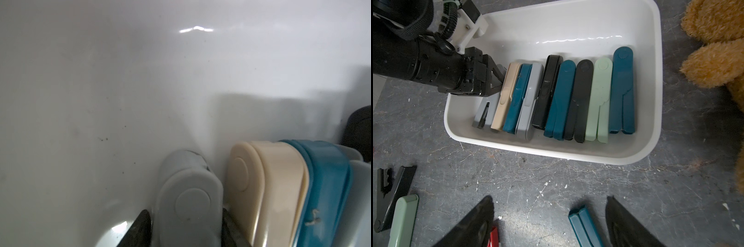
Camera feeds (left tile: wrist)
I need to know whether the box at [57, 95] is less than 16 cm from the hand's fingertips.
Yes
